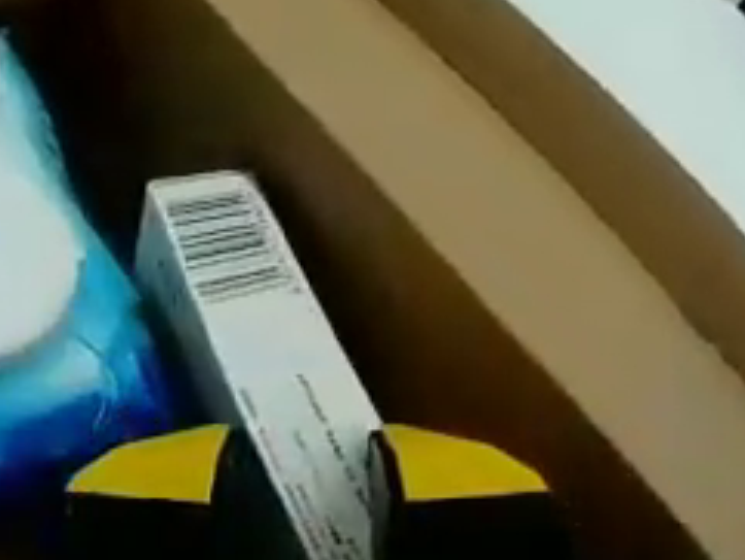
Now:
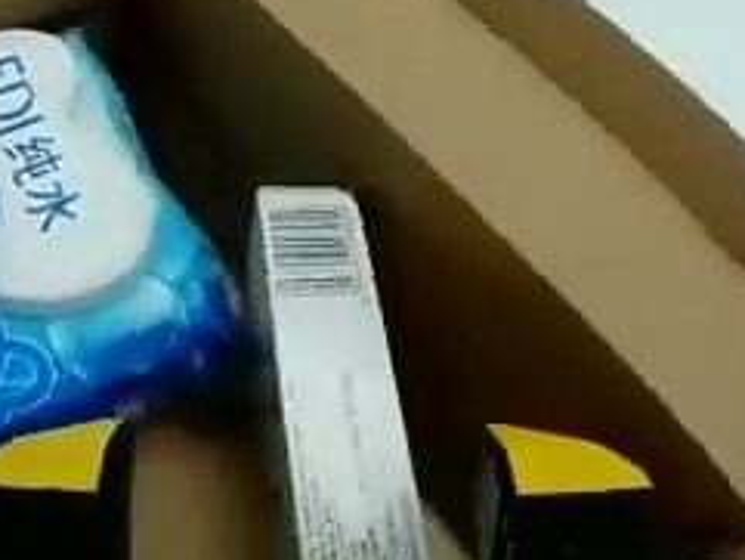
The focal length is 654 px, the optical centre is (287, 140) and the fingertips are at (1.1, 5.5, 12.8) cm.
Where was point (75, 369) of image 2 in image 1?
out of view
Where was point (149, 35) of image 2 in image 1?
[88, 49]
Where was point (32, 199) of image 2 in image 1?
out of view
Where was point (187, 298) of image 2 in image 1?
[118, 369]
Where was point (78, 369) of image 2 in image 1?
out of view
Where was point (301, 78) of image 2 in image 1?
[257, 102]
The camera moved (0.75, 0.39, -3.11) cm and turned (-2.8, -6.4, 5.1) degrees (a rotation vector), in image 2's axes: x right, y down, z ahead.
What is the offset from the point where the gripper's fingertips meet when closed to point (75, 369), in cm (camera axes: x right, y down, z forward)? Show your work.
In image 1: out of view, so can't triangulate
Depth ~ 14.9 cm
Right of the camera ~ -5.2 cm
Down from the camera ~ 5.7 cm
From the fingertips = (right, down, depth) - fingertips = (-5.2, 5.7, 14.9) - (1.1, 5.5, 12.8) = (-6.3, 0.2, 2.1) cm
If I closed now, would that point be between the fingertips? no
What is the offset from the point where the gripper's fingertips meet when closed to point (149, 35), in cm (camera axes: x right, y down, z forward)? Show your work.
In image 1: (88, 49)
Lens distortion: small
Without the rotation = (88, 49) rotated by (2.8, 6.4, -5.1) degrees = (156, 34)
Disparity in x = 156 - 149 = 7 px, too small to triangulate
Depth ~ 24.8 cm
Right of the camera = (x - centre x) * depth / focal length = (149 - 287) * 24.8 / 654 = -5.2 cm
Down from the camera = (y - centre y) * depth / focal length = (35 - 140) * 24.8 / 654 = -4.0 cm
From the fingertips = (right, down, depth) - fingertips = (-5.2, -4.0, 24.8) - (1.1, 5.5, 12.8) = (-6.3, -9.5, 12.0) cm
If I closed now, would that point be between the fingertips? no
